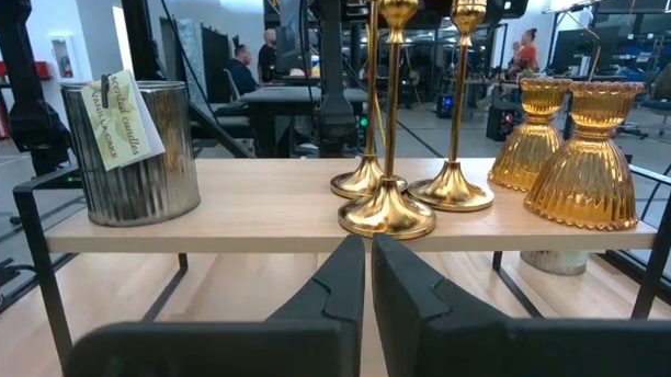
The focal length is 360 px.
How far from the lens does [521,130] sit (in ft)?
1.048

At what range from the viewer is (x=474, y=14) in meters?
0.248

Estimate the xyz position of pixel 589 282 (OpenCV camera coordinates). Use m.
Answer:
(0.311, 0.115, 0.433)

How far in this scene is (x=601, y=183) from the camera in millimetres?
233

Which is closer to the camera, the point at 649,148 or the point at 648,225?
the point at 648,225

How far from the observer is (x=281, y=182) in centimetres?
32.5

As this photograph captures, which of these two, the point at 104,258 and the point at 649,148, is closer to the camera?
the point at 104,258

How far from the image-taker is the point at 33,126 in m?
0.666

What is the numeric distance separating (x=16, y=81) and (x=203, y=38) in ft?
14.184

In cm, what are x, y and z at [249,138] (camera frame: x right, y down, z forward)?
(-29.9, -17.4, 123.9)

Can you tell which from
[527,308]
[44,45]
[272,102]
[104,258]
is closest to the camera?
[527,308]

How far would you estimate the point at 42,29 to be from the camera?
4.098 meters

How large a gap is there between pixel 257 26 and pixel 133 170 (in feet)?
17.720

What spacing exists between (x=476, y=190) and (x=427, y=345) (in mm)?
241

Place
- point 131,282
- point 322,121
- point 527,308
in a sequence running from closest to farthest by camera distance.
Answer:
1. point 527,308
2. point 131,282
3. point 322,121

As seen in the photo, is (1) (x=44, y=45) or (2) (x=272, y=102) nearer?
(2) (x=272, y=102)

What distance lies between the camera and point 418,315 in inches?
2.56

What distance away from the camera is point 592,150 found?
0.239 metres

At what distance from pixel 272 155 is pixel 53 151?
60.8 cm

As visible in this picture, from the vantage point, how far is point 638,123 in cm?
500.4

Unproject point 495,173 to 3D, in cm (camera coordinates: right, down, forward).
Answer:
(14.9, -1.4, 33.3)

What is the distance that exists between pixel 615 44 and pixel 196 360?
5.439 m

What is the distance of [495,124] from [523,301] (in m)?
4.974
